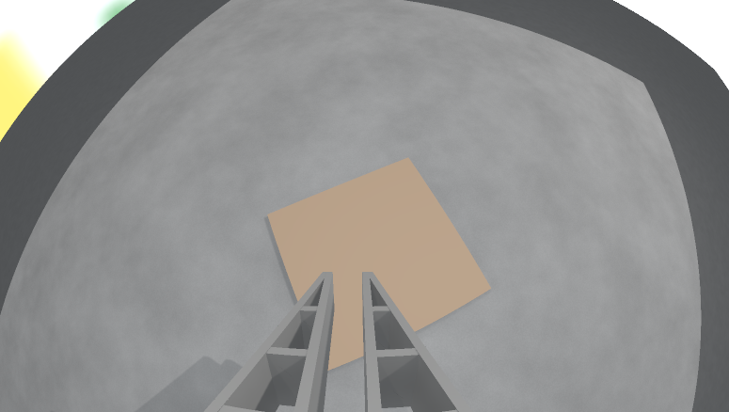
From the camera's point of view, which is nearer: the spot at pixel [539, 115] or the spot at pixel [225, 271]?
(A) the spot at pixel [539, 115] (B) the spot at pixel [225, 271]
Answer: B
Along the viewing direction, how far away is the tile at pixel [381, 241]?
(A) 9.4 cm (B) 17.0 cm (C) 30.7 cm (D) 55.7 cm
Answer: B
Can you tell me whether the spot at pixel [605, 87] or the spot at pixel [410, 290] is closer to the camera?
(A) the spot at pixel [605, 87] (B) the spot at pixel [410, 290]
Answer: B
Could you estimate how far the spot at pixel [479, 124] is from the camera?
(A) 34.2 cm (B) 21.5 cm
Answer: B
